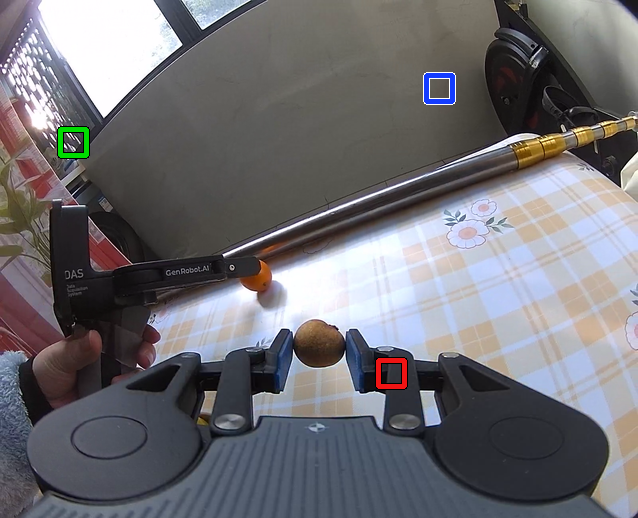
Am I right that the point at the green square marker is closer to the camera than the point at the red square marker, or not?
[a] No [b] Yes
[a]
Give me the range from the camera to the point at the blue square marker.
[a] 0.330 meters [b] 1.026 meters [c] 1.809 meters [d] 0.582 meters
[b]
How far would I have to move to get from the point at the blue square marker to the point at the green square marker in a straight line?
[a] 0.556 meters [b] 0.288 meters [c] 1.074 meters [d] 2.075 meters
[d]
